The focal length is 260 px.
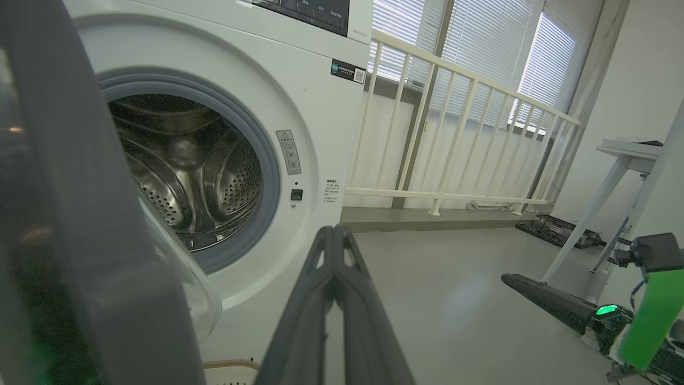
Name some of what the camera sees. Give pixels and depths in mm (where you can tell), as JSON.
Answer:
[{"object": "white table", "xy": [630, 149]}, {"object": "railing", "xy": [443, 193], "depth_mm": 1647}]

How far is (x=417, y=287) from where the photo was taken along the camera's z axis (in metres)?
1.044

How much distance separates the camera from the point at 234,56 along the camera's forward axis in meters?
0.369

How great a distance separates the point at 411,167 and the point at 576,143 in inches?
60.74

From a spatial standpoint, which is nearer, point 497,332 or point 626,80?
point 497,332

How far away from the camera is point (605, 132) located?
6.228ft

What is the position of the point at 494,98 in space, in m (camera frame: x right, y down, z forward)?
(0.926, -0.512, 1.586)

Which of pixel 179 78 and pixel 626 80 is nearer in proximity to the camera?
pixel 179 78

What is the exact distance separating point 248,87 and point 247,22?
85mm

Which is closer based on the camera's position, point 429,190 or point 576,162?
point 429,190

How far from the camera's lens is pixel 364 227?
1457mm

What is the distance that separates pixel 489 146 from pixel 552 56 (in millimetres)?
801

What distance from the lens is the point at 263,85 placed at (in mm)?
399

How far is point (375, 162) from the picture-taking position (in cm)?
156.5

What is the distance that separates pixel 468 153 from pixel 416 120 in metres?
0.458

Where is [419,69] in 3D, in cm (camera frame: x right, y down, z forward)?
(41.6, -59.7, 139.2)

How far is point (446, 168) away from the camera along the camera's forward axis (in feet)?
5.350

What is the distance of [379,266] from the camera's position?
3.769ft
